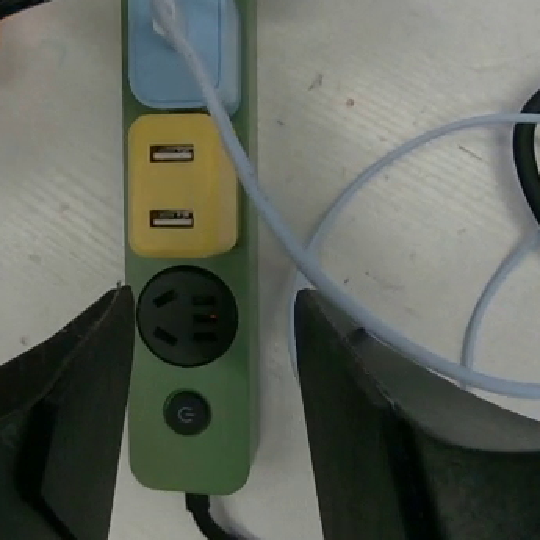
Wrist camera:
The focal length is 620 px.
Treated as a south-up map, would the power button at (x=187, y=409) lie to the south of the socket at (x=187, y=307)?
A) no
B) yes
A)
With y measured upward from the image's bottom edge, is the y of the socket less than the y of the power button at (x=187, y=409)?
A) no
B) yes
A)
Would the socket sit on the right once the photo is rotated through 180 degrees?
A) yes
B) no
A)
